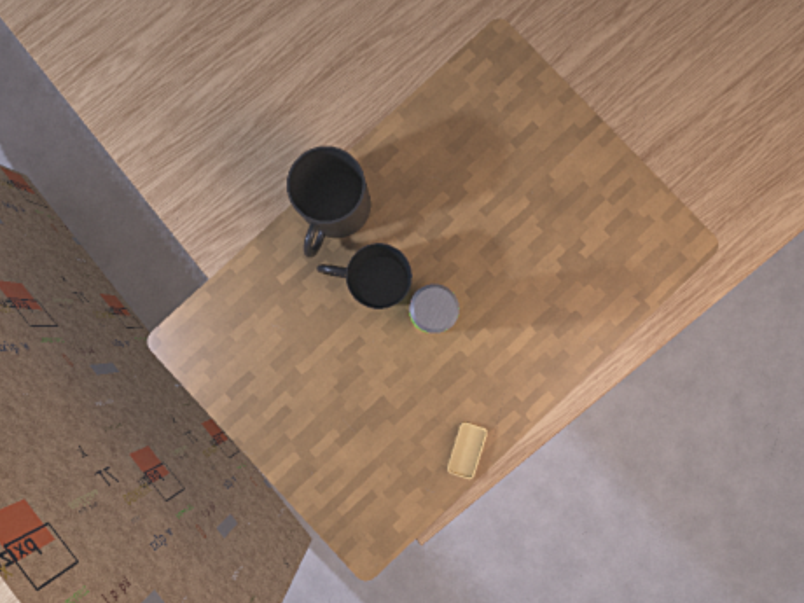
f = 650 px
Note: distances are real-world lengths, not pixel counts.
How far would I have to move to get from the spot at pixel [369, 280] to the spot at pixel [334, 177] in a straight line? 140 millimeters
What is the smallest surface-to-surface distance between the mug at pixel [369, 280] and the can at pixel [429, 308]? 9 millimeters
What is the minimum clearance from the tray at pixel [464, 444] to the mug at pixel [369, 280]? 171 millimeters
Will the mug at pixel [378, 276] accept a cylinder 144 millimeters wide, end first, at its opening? no
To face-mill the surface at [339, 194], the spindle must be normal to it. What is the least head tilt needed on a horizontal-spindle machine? 90 degrees
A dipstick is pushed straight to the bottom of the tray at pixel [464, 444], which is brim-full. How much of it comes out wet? 8 millimeters
